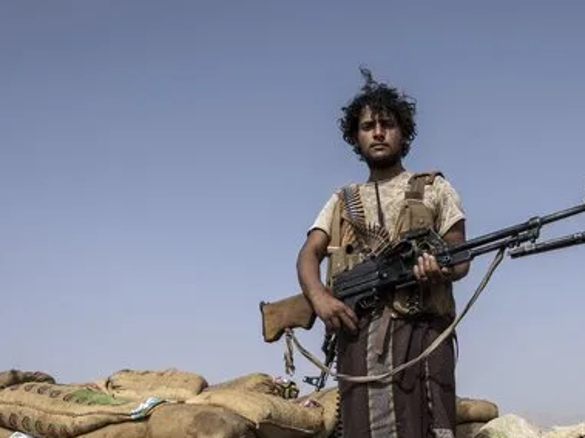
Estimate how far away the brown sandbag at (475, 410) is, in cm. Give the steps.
Opposite edges: (455, 410), (499, 410)
True size ≈ 29.7 cm
Size in the image = 499 - 455 = 44 px
Focal length ≈ 740 px
Depth = focal length · true size / size in the image = 740 · 29.7 / 44 = 499.5 cm
